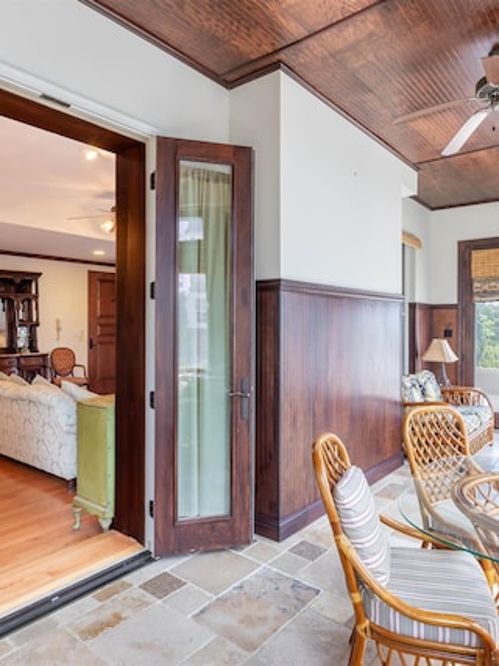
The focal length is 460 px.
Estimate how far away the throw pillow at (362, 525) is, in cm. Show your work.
Opposite edges: (343, 474), (385, 585)
Real span ≈ 38.5 cm
Apparent span = √((385 − 343)² + (585 − 474)²) = 119 px
Depth = focal length × real span ÷ apparent span = 460 × 38.5 ÷ 119 = 148.8 cm
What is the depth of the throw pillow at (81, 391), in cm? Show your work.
Opposite edges: (60, 384), (97, 396)
Real span ≈ 32.2 cm
Apparent span = √((97 − 60)² + (396 − 384)²) = 39 px
Depth = focal length × real span ÷ apparent span = 460 × 32.2 ÷ 39 = 379.8 cm
